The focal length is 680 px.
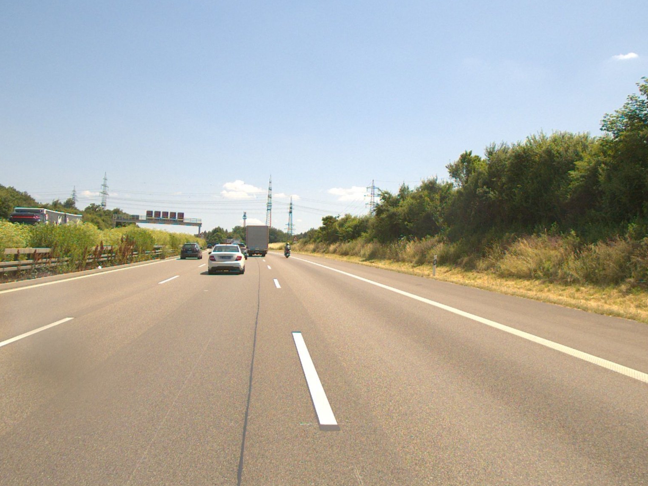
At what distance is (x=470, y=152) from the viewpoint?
51380 millimetres

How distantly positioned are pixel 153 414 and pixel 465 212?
44133mm

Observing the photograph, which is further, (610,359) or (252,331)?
(252,331)

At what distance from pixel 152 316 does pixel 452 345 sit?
653cm

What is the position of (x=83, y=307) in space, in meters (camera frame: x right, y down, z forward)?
(-5.67, 1.45, 15.92)

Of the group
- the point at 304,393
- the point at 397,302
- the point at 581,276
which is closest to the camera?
the point at 304,393

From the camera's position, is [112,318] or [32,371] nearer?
[32,371]

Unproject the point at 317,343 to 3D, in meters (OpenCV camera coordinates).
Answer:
(-0.10, 1.49, 10.61)

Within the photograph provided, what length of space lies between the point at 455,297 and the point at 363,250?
54635mm

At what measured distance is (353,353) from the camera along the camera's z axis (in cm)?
973

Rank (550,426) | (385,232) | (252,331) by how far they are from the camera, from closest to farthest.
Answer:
1. (550,426)
2. (252,331)
3. (385,232)

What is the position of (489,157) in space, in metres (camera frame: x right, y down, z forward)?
(10.35, -5.08, 42.98)

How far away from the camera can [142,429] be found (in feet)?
18.4

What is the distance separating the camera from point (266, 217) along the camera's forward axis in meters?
78.8

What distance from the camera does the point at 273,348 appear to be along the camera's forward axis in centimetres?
998

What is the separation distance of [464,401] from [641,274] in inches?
664

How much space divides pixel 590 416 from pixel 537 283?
2205 centimetres

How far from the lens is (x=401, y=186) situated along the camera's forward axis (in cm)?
6843

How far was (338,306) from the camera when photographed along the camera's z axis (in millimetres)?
17191

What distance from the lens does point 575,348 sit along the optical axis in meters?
10.7

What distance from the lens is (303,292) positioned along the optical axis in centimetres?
2197

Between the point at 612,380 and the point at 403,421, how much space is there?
11.3 ft
